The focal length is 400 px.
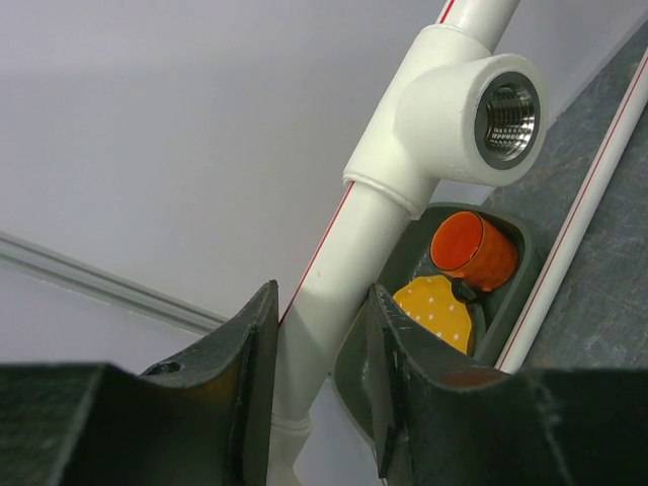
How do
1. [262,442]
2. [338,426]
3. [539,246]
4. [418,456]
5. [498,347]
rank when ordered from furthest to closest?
[338,426], [539,246], [498,347], [262,442], [418,456]

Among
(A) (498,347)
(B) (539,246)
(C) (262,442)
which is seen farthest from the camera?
(B) (539,246)

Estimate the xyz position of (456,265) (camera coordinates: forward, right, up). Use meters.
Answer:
(0.509, 0.162, -0.026)

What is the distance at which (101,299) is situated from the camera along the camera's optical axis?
1.895 feet

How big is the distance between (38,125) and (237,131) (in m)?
0.24

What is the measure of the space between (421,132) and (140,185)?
1.674ft

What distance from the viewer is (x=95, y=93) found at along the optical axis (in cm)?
48.0

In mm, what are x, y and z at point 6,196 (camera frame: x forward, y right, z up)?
(512, -422, 64)

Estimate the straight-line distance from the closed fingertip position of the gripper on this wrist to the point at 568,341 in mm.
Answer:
404

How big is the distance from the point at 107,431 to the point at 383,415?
83mm

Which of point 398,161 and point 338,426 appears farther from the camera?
point 338,426

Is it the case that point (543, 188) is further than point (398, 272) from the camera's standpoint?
No

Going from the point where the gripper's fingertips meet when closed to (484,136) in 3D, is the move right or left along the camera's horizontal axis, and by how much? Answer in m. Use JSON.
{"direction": "right", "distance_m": 0.051}

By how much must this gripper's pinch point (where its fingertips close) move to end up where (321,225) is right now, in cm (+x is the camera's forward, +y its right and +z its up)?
(48.5, -1.1, 5.1)

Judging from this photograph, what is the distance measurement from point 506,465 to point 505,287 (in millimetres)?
527

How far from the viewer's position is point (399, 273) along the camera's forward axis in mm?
672

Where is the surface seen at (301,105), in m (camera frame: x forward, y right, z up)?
(0.539, -0.039, 0.190)

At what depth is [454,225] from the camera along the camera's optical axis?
21.33 inches

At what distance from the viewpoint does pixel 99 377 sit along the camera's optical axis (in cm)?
3.6

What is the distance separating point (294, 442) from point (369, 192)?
91 millimetres

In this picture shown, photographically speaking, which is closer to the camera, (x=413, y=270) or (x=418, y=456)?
(x=418, y=456)

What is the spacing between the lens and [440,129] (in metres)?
0.12

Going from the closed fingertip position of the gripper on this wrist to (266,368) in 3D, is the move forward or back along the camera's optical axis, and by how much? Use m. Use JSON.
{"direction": "back", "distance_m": 0.039}

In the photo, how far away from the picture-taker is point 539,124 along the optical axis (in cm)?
12.2

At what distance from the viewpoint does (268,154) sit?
56.1cm

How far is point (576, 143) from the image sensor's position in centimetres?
54.2

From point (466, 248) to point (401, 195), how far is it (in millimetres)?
404
